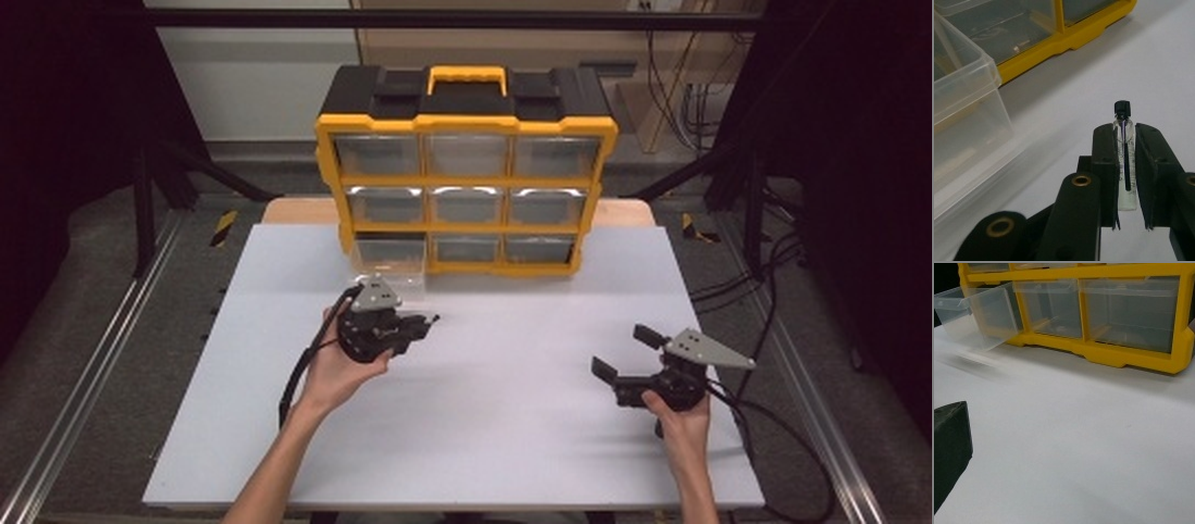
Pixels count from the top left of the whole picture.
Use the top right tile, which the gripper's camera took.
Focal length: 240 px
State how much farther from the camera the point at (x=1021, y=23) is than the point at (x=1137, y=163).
16.0 cm
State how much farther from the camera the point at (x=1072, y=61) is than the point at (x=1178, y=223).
22.4 cm
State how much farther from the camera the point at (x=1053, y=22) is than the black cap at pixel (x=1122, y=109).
17.6 cm
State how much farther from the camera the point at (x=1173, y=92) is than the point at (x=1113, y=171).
17.7 cm
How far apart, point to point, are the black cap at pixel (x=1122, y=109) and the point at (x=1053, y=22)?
21.2 cm
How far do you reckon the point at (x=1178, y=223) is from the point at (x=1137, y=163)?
2.5 cm
